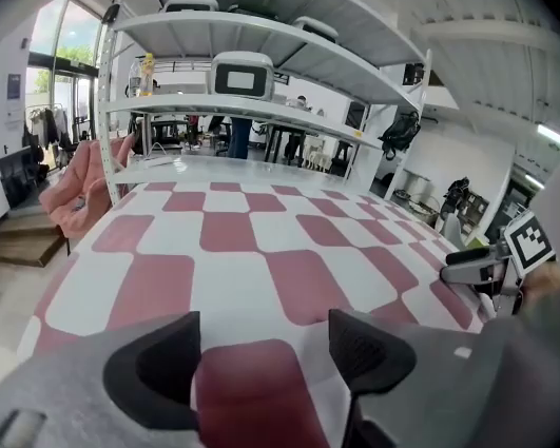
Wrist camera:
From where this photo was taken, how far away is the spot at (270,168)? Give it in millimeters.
About 1233 mm from the camera.

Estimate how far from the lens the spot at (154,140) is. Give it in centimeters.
Somewhere near 141.5 cm.

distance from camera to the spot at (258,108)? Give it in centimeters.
It's about 66.4 cm away.

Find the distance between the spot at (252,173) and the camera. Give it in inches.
About 38.8 in.

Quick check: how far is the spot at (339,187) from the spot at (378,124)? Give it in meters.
Roughly 0.891 m.

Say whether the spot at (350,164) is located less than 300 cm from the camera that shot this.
yes

